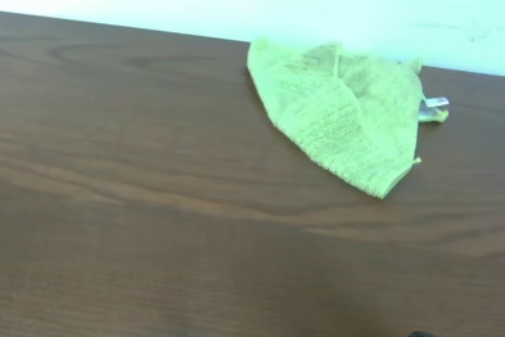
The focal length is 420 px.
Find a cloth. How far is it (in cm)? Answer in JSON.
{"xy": [341, 98], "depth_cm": 40.1}
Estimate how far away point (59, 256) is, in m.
0.29
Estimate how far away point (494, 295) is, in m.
0.29
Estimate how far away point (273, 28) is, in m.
0.57
